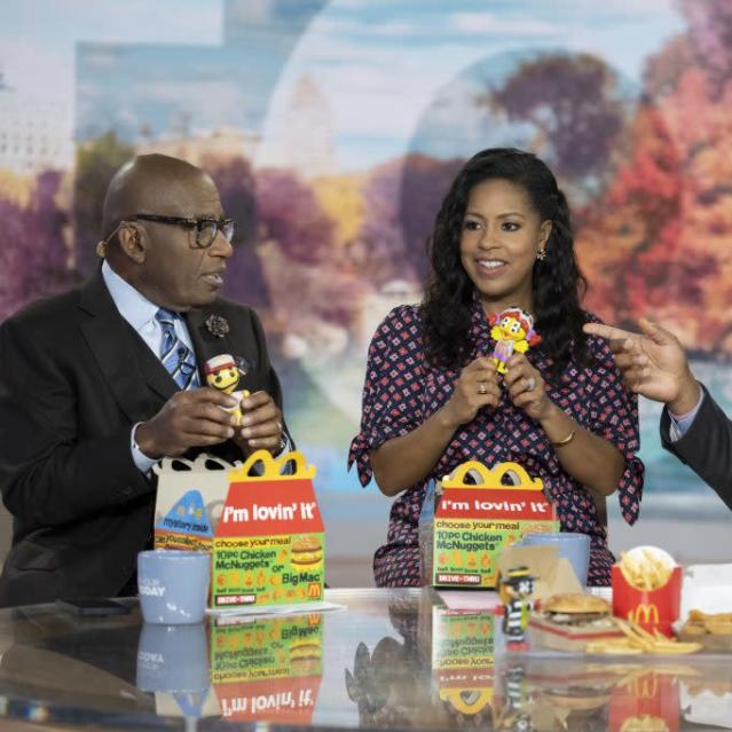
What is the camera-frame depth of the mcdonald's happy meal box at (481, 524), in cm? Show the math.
Opposite edges: (419, 524), (559, 524)
Physical size across the view ≈ 24.5 cm
Size in pixels = 559 − 419 = 140 px
Focal length ≈ 2940 px
Depth = focal length × physical size / size in pixels = 2940 × 24.5 / 140 = 514.5 cm
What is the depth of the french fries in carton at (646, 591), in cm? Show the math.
Opposite edges: (646, 545), (647, 632)
Physical size across the view ≈ 11.7 cm
Size in pixels = √((647 − 646)² + (632 − 545)²) = 87 px
Depth = focal length × physical size / size in pixels = 2940 × 11.7 / 87 = 395.4 cm
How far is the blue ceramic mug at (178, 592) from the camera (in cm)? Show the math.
Opposite edges: (173, 549), (173, 625)
Physical size across the view ≈ 11.2 cm
Size in pixels = 625 − 549 = 76 px
Depth = focal length × physical size / size in pixels = 2940 × 11.2 / 76 = 433.3 cm
